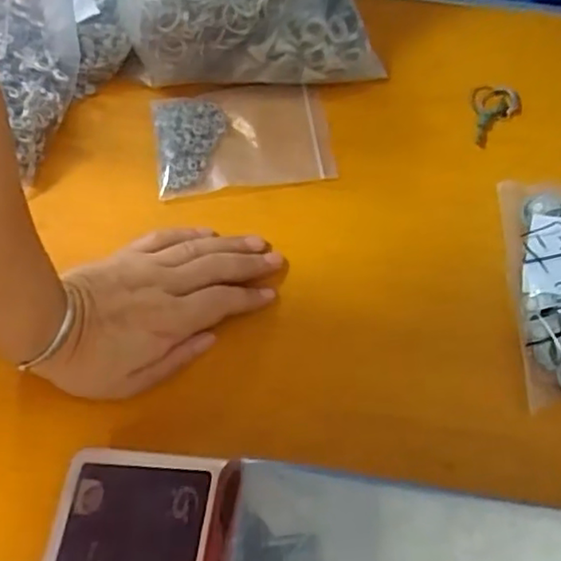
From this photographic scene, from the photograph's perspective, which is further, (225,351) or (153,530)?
(225,351)

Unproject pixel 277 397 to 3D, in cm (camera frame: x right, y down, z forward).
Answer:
(-0.2, 6.9, 37.9)

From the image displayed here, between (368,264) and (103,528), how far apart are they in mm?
214

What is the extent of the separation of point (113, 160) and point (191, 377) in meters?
0.163

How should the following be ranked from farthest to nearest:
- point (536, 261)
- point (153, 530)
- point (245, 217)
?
1. point (245, 217)
2. point (536, 261)
3. point (153, 530)

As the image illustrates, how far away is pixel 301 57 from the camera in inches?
16.43

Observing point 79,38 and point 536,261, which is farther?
point 79,38

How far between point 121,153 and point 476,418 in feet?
0.938

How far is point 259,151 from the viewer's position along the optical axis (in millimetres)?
427

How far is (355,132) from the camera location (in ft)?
1.406

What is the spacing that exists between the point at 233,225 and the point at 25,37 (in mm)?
205

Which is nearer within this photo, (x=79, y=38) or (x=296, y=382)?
(x=296, y=382)

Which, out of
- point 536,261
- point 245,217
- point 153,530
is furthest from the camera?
point 245,217

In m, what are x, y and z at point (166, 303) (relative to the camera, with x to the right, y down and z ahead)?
(-0.066, 0.013, 0.363)

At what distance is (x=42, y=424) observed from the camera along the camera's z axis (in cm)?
37.0

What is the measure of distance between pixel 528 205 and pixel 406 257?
0.270ft

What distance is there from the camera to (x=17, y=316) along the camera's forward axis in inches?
12.07

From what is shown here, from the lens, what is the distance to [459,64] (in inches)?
17.51

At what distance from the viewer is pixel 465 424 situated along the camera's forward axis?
0.365m

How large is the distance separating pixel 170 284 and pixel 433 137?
207 mm

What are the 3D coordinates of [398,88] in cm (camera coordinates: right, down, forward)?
(8.3, -13.6, 44.0)

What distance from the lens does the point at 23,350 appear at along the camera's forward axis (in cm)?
33.2

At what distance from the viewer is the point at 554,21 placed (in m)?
0.442
